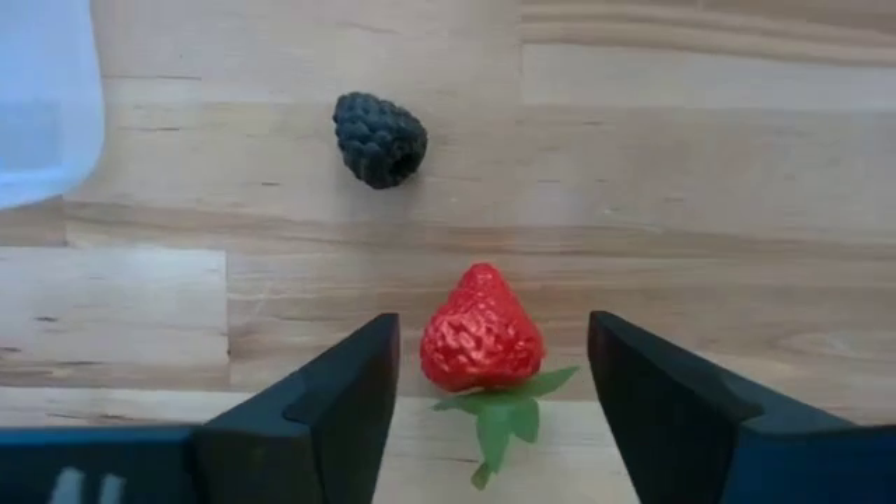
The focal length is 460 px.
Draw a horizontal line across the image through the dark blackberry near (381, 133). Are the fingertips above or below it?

below

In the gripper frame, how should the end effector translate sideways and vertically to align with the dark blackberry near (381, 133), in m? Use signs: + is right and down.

(-0.030, -0.044)

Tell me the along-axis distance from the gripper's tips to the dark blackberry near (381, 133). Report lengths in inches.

0.9

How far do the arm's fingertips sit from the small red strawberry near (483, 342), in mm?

5

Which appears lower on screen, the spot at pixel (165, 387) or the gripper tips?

the spot at pixel (165, 387)

